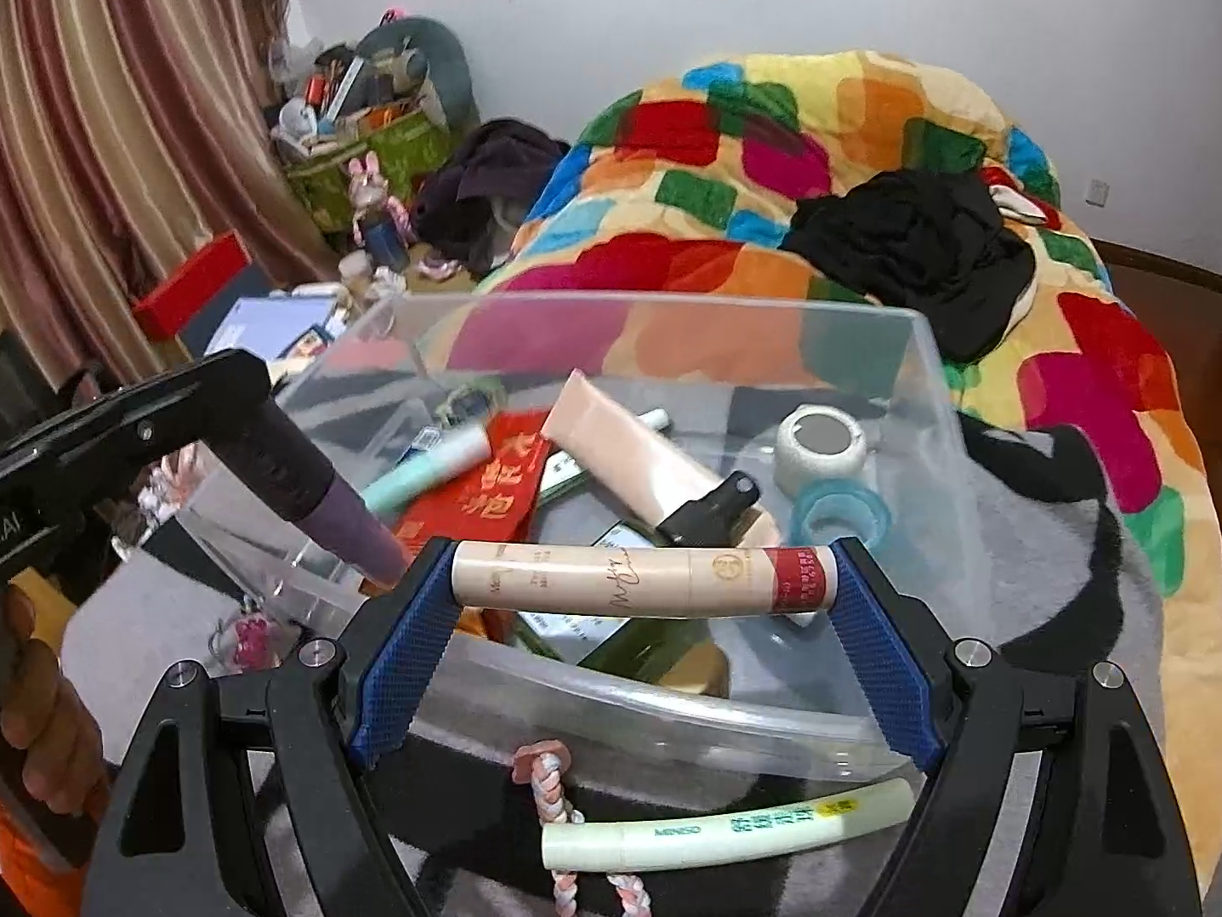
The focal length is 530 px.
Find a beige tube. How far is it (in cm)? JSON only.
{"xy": [497, 576], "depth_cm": 10.2}
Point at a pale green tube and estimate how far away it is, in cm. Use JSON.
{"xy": [733, 837], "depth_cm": 10.4}
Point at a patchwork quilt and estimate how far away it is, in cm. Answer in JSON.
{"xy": [681, 188], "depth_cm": 64.3}
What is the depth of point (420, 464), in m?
0.222
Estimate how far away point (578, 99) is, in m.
1.545
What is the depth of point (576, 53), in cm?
141.7
